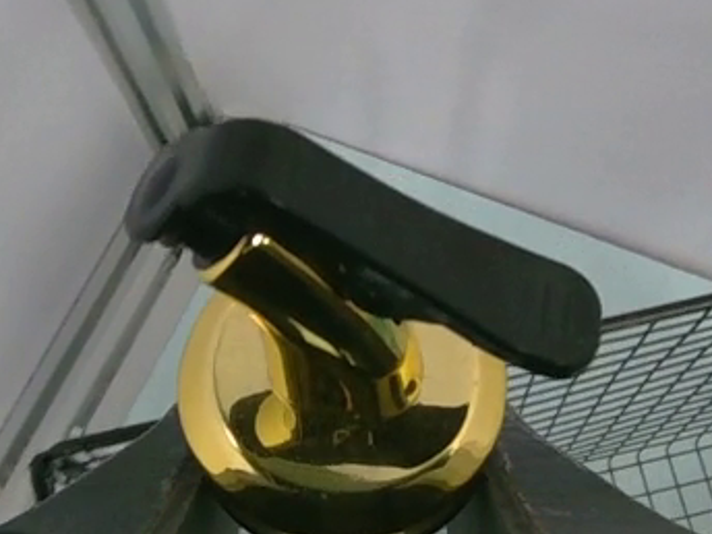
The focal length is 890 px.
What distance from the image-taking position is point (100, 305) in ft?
1.69

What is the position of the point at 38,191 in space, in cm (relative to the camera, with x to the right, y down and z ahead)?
(-16.1, -3.8, 45.3)

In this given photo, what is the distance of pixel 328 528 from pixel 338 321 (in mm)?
26

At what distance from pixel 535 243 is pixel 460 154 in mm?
62

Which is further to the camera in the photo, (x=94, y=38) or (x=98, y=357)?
(x=98, y=357)

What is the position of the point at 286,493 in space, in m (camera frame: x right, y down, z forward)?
(-0.007, 0.024, 0.095)

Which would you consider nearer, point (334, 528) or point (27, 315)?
point (334, 528)

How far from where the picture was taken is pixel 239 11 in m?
0.43

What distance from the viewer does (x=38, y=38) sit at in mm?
411

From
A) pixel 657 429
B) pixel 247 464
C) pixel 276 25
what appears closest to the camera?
pixel 247 464

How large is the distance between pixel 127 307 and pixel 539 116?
255 mm

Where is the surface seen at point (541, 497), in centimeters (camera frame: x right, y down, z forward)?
(1.8, 2.3, 8.8)

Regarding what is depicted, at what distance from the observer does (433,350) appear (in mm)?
102

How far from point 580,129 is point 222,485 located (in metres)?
0.33

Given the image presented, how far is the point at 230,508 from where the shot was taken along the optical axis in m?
0.10

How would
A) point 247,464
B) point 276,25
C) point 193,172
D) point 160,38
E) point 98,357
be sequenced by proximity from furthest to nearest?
point 98,357 > point 160,38 > point 276,25 > point 247,464 > point 193,172

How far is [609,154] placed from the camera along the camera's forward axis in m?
0.40

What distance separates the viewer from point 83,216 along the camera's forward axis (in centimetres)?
50.1

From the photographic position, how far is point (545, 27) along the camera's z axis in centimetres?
34.7

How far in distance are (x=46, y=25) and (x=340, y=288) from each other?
1.249 ft

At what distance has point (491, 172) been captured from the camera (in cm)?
46.0

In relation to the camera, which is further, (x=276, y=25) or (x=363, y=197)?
(x=276, y=25)
